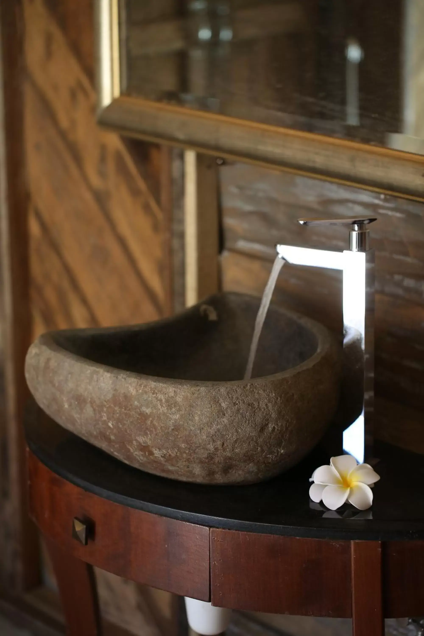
measured distance the running water stream located at [263, 313] to the basin bowl located at [193, 390] (metres) = 0.26
additional distance the spot at pixel [19, 342] beyond the spot at pixel [283, 442] (metres) = 0.91
depth of the faucet spout located at [351, 322] (metres) = 1.35
estimated depth of the running water stream (metres) = 1.48
